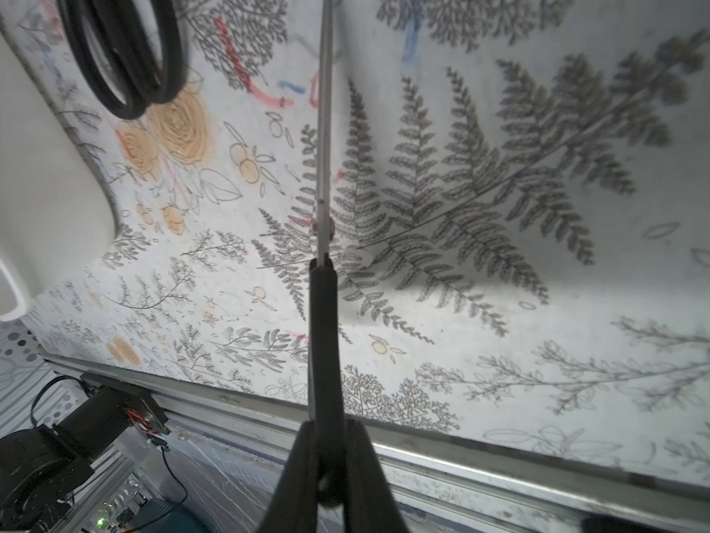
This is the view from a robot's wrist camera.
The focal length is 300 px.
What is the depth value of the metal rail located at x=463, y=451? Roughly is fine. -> 17 cm
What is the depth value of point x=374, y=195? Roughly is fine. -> 11 cm
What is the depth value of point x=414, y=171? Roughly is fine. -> 10 cm
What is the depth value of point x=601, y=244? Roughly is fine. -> 9 cm
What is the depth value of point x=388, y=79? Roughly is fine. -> 9 cm
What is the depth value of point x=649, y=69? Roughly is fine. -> 7 cm
